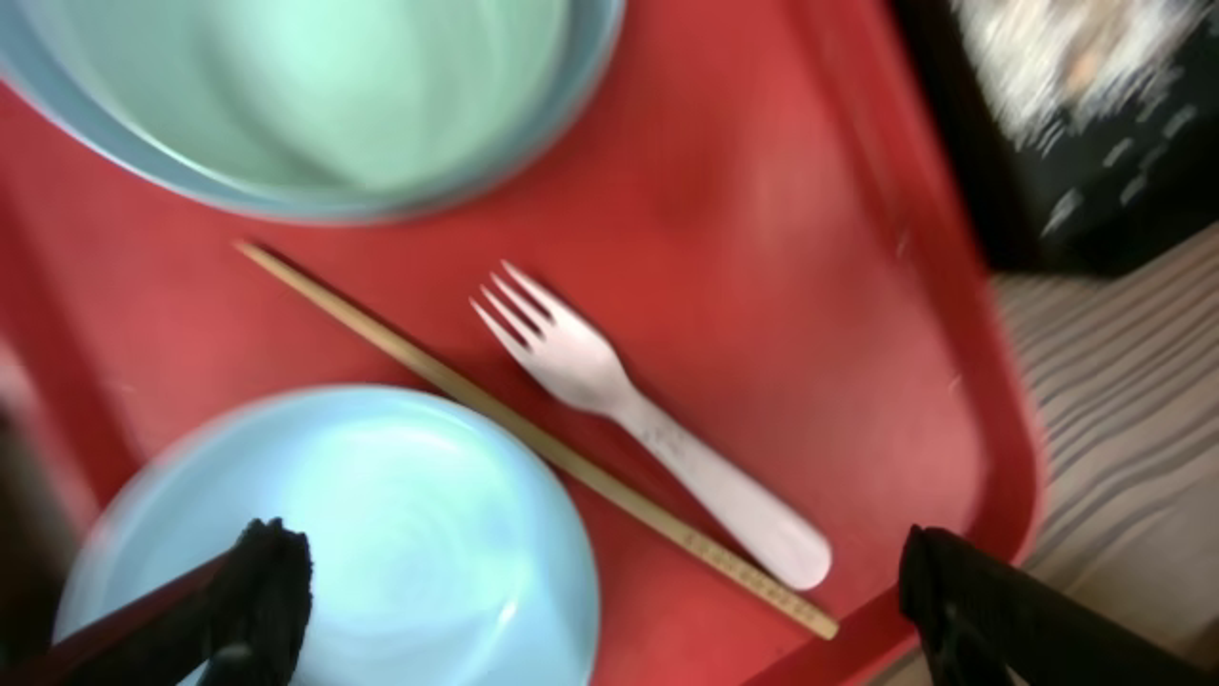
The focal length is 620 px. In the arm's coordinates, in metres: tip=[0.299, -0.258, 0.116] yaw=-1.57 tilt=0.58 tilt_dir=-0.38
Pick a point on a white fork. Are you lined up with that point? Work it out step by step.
White fork: pixel (648, 429)
Spot straight below the gripper: (533, 479)
Offset right in the image ≈ 0.039 m
Offset up in the image ≈ 0.015 m
Image right, in the arm's axes = (cos(yaw), sin(yaw)) = (cos(-1.57), sin(-1.57)) = (0.001, -1.000)
Image up, in the arm's axes = (-sin(yaw), cos(yaw)) = (1.000, 0.001)
Move = offset right · image right + offset up · image up = 0.039 · (0.001, -1.000) + 0.015 · (1.000, 0.001) = (0.015, -0.039) m
Target = tip + move = (0.299, -0.258) + (0.015, -0.039) = (0.314, -0.297) m
Distance to move = √(0.015² + (-0.039)²) = 0.042 m
Lined up (within 0.02 m)? 0.042 ≥ 0.02, so no
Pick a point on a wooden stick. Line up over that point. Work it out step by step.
Wooden stick: pixel (543, 454)
Spot straight below the gripper: (533, 479)
Offset right in the image ≈ 0.004 m
Offset up in the image ≈ 0.006 m
Image right, in the arm's axes = (cos(yaw), sin(yaw)) = (cos(-1.57), sin(-1.57)) = (0.001, -1.000)
Image up, in the arm's axes = (-sin(yaw), cos(yaw)) = (1.000, 0.001)
Move = offset right · image right + offset up · image up = 0.004 · (0.001, -1.000) + 0.006 · (1.000, 0.001) = (0.006, -0.004) m
Target = tip + move = (0.299, -0.258) + (0.006, -0.004) = (0.305, -0.262) m
Distance to move = √(0.006² + (-0.004)²) = 0.007 m
Already lined up (within 0.02 m)? 0.007 < 0.02, so yes
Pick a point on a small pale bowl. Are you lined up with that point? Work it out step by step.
Small pale bowl: pixel (364, 544)
Spot straight below the gripper: (533, 479)
Offset right in the image ≈ -0.050 m
Offset up in the image ≈ -0.021 m
Image right, in the arm's axes = (cos(yaw), sin(yaw)) = (cos(-1.57), sin(-1.57)) = (0.001, -1.000)
Image up, in the arm's axes = (-sin(yaw), cos(yaw)) = (1.000, 0.001)
Move = offset right · image right + offset up · image up = -0.050 · (0.001, -1.000) + (-0.021) · (1.000, 0.001) = (-0.021, 0.050) m
Target = tip + move = (0.299, -0.258) + (-0.021, 0.050) = (0.278, -0.208) m
Distance to move = √((-0.021)² + 0.050²) = 0.054 m
Lined up (within 0.02 m)? 0.054 ≥ 0.02, so no
